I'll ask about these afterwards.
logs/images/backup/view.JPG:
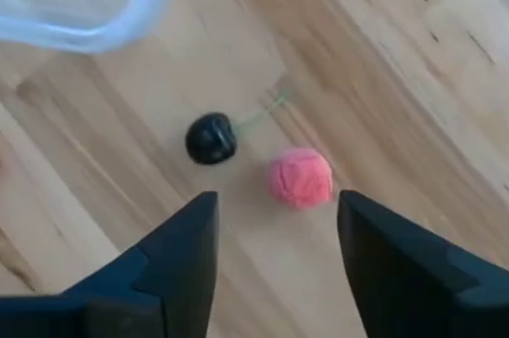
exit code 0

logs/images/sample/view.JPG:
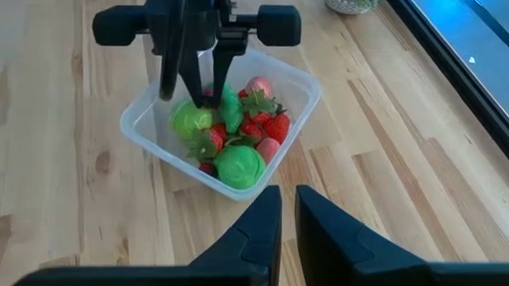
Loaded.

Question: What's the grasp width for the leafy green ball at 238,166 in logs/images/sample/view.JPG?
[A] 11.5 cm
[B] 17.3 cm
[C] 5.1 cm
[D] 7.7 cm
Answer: C

